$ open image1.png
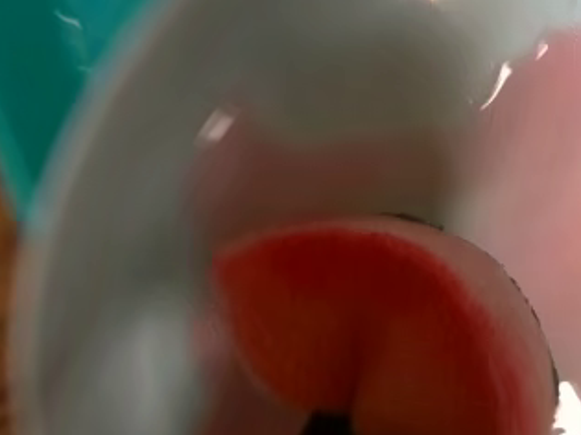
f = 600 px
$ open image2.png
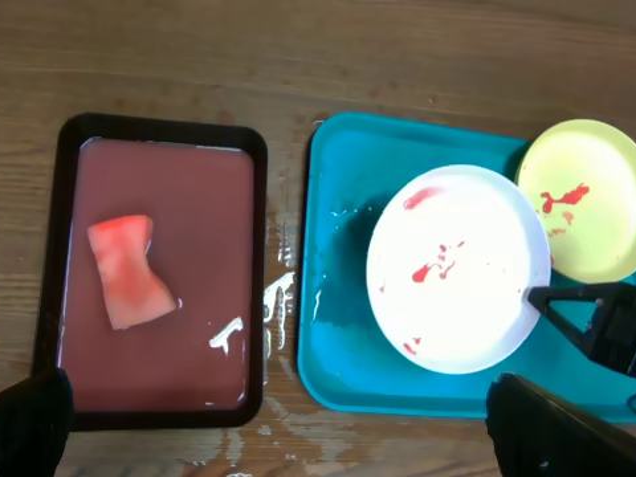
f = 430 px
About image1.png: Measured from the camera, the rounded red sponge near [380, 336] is 7.3 cm away.
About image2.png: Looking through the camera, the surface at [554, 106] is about 56.0 cm away.
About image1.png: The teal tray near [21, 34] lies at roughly 11.7 cm from the camera.
